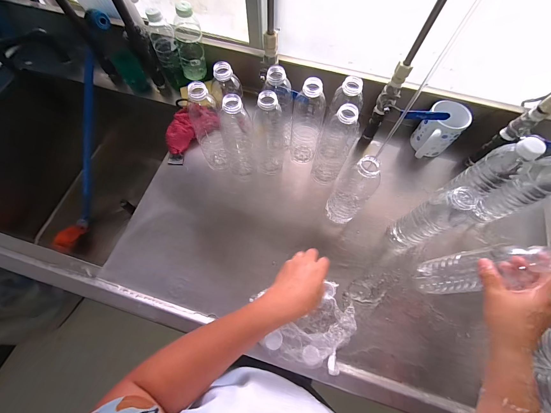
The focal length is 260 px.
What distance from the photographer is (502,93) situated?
0.603 m

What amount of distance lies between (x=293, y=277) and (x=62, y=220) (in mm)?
1042

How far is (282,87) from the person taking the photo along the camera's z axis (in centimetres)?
46.3

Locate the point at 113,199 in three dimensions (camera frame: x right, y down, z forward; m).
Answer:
(-0.587, -0.025, 0.924)

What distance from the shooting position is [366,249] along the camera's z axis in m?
0.535

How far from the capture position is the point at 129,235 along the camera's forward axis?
53.5 cm

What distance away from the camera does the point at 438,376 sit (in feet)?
1.462

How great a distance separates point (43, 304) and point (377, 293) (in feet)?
4.136

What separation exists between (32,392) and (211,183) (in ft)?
5.757

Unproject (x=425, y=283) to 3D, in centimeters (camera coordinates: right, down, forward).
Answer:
(29.1, 14.9, 49.4)

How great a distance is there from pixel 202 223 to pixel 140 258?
0.143 m

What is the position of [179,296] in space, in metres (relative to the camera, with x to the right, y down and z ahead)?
(-0.189, 0.177, 0.501)

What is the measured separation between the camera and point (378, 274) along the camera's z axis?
0.513 metres

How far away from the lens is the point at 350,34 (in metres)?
0.617

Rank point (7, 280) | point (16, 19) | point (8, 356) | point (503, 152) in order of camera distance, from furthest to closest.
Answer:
point (8, 356), point (7, 280), point (16, 19), point (503, 152)

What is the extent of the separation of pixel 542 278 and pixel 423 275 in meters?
0.192

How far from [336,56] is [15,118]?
1.010m

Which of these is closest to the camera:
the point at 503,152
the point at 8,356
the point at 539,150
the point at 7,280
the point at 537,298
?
the point at 537,298

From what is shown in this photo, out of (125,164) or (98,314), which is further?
(98,314)

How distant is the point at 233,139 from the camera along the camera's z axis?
55.0cm

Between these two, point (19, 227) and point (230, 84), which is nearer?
point (230, 84)

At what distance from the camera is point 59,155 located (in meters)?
0.952

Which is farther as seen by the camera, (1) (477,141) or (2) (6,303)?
(2) (6,303)
